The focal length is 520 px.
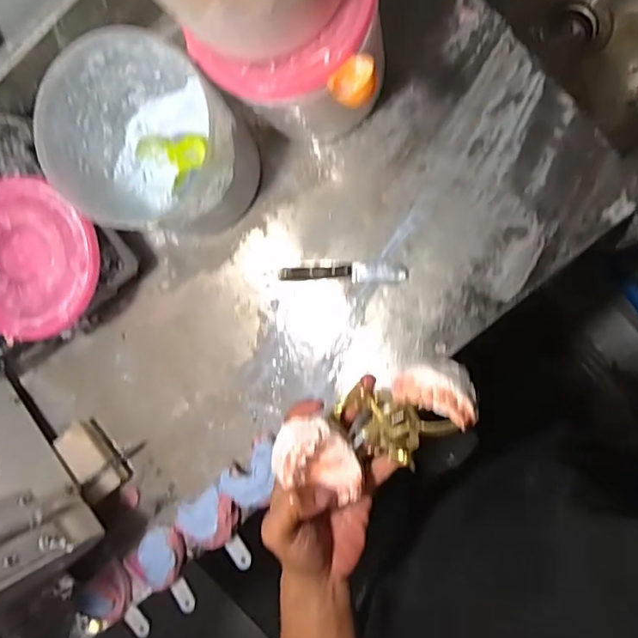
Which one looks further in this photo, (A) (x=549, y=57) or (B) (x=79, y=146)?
(A) (x=549, y=57)

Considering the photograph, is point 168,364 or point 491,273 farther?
point 168,364

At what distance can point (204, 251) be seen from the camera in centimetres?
60.1

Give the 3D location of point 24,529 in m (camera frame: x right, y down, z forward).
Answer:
(-0.249, 0.179, 0.452)

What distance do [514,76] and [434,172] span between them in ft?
0.40

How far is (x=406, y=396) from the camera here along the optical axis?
0.34 m

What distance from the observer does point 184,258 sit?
60.9cm

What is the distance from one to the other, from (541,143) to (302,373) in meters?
0.35

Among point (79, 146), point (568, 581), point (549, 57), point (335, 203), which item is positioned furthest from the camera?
point (549, 57)

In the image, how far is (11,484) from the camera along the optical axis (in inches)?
21.14

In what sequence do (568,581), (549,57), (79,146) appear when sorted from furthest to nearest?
(549,57) → (79,146) → (568,581)

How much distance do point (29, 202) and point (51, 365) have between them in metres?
0.21

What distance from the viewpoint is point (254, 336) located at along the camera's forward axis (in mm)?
595

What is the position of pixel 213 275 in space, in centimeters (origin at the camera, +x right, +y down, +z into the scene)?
(-12.0, -5.0, 60.0)

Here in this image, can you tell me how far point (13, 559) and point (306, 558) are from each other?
0.24 m

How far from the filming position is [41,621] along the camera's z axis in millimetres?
667

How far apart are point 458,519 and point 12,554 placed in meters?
0.38

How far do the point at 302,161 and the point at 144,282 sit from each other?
0.23 metres

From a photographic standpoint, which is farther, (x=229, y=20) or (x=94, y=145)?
(x=94, y=145)

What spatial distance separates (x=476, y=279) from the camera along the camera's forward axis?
0.54m

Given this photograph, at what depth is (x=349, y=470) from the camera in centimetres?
40.3

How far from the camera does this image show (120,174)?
0.56 metres

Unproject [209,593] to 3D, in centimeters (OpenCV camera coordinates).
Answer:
(-34.9, 87.8, 166.5)
